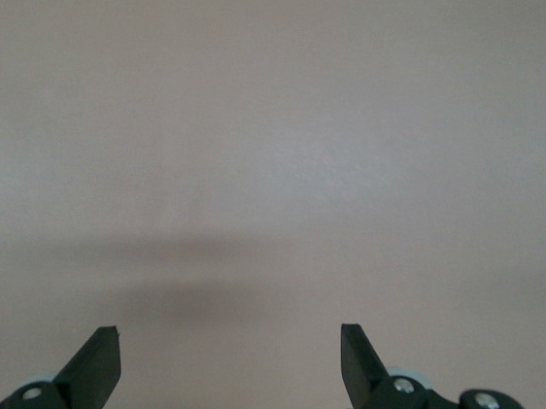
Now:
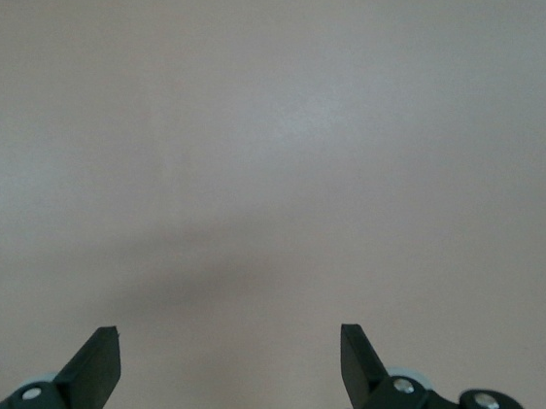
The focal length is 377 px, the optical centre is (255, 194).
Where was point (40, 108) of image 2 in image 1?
[13, 106]
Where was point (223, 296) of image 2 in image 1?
[206, 402]
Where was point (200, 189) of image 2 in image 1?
[202, 252]
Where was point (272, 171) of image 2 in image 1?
[303, 245]
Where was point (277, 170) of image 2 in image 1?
[309, 245]
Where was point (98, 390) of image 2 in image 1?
on the gripper
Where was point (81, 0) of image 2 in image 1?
out of view
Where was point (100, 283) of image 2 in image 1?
[42, 353]
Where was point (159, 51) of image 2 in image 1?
[184, 63]
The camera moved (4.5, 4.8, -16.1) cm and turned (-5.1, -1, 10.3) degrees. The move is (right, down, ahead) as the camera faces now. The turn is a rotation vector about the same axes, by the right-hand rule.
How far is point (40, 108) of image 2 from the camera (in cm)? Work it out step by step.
In image 1: (13, 106)
Lens distortion: small
Corrected for the turn = (13, 106) rotated by (5.1, 1, -10.3) degrees = (3, 116)
Parallax in x = 3 - 40 = -37 px
Pixels from centre = 3 - 255 = -252 px
Depth = (focal length * move right - pixels from centre * move ahead) / parallax = (377 * 4.5 - (-252) * (-16.1)) / (-37) = (1696.5 - 4057.2) / (-37) = -2360.7 / (-37) = 63.8 cm
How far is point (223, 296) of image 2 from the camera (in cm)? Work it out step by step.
In image 1: (206, 402)
Lens distortion: small
Corrected for the turn = (206, 402) rotated by (5.1, 1, -10.3) degrees = (248, 365)
Parallax in y = 365 - 296 = 69 px
Pixels from centre = 365 - 194 = 171 px
Depth = (focal length * move down - pixels from centre * move ahead) / parallax = (377 * 4.8 - 171 * (-16.1)) / 69 = (1809.6 - (-2753.1)) / 69 = 4562.7 / 69 = 66.1 cm
